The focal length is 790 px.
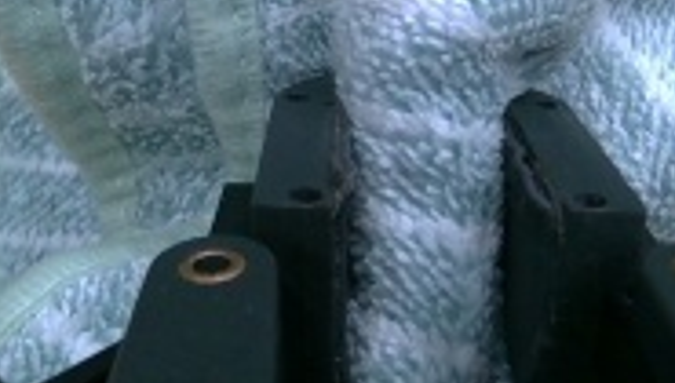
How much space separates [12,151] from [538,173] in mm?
61

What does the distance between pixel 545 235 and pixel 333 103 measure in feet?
0.091

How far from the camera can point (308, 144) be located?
0.082 m

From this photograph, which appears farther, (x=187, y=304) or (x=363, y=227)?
(x=363, y=227)

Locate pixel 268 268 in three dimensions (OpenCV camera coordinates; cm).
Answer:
(-0.6, 0.7, 7.0)

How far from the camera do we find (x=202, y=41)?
0.084 metres

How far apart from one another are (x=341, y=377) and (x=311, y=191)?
0.068 feet

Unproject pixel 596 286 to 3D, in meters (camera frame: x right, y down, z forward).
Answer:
(0.024, 0.009, 0.075)

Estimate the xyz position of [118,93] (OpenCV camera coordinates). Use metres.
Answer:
(-0.024, -0.011, 0.087)

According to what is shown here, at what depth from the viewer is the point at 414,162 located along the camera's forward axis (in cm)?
8.5

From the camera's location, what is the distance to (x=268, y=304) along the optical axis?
2.61 inches

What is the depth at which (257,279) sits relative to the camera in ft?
0.228

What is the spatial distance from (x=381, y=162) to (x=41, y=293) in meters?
0.041

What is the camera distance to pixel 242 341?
63 millimetres

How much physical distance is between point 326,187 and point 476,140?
20 mm

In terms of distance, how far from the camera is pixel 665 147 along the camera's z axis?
3.81 inches

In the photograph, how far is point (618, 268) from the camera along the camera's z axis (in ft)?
0.245

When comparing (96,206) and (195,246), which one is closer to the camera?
(195,246)

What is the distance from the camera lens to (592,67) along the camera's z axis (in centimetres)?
9.6

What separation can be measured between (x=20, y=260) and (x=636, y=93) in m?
0.078
